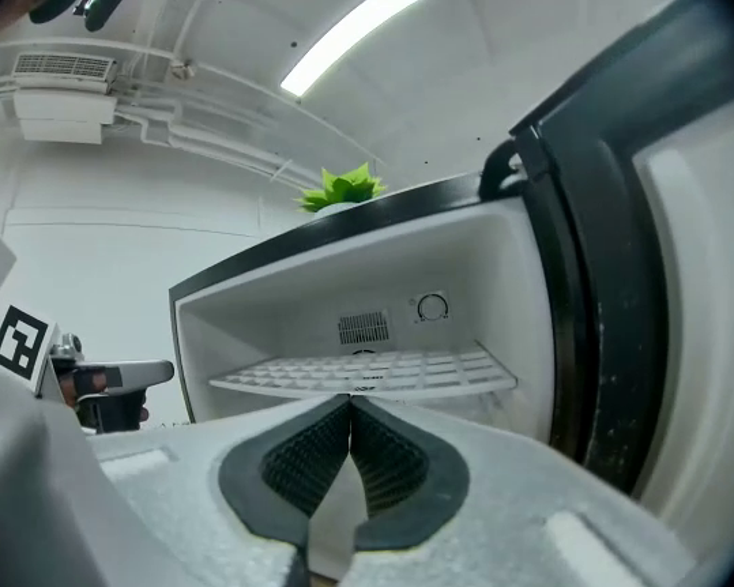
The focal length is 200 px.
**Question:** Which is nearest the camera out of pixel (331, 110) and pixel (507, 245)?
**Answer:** Pixel (507, 245)

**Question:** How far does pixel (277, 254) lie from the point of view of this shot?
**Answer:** 0.16 metres

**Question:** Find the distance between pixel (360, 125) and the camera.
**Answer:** 2.58 metres

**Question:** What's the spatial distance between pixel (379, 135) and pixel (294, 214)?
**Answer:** 1.89 metres

